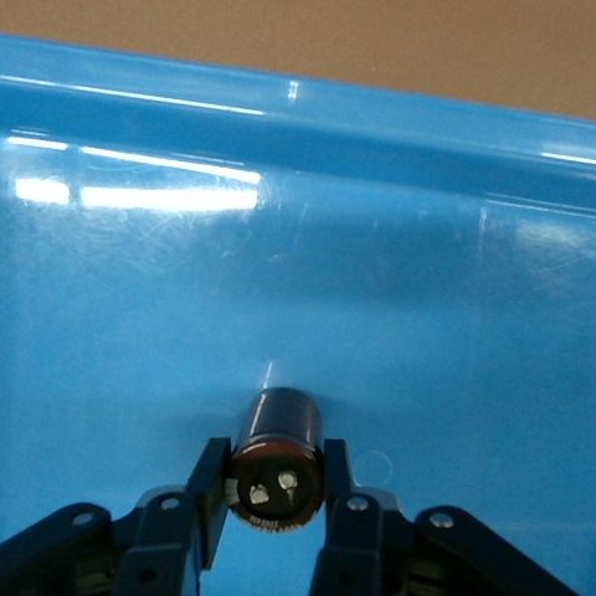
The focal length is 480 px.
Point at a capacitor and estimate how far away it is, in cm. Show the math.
Position in the image: (273, 460)
Opposite edges: (231, 460), (323, 460)
Size in the image = 323 − 231 = 92 px
Physical size ≈ 2.7 cm
Distance from the camera = focal length × physical size / size in the image = 480 × 2.7 / 92 = 14.1 cm
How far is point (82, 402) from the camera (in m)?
0.187
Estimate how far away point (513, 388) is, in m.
0.184
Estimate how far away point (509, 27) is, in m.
0.164
